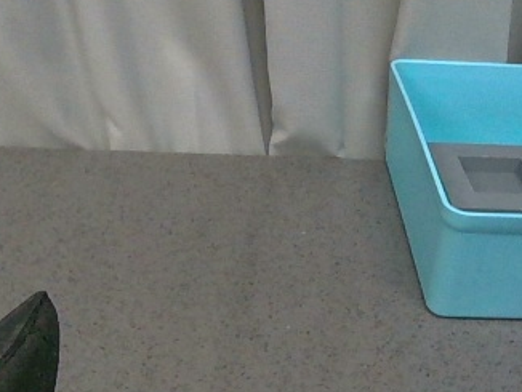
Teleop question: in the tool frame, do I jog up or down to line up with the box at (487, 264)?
down
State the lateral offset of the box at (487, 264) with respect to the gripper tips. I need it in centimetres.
14.5 cm to the right
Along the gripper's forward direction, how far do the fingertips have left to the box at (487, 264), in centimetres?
26.6 cm
